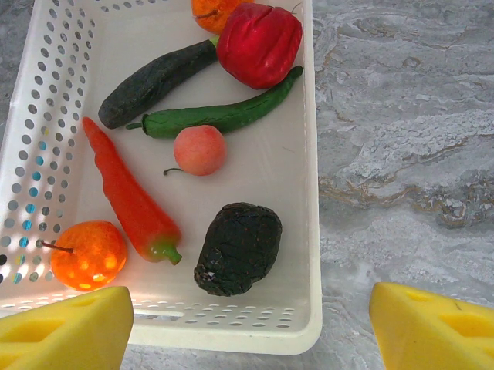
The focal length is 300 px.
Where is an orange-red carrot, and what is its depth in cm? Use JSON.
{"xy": [128, 193], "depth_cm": 27.2}
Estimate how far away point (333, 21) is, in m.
0.301
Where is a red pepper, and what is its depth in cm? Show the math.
Location: (258, 42)
Opposite edges: (225, 27), (293, 61)
Apparent size = sqrt((293 - 225)^2 + (61 - 27)^2) = 76 px
Real size: about 6.3 cm
Depth = focal length * real size / apparent size = 300 * 6.3 / 76 = 24.9 cm
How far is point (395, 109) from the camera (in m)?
0.266
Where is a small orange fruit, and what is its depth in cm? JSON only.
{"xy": [88, 254], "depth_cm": 24.8}
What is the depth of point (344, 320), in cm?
23.6
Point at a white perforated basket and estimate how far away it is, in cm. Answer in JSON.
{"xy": [312, 193], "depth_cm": 18.2}
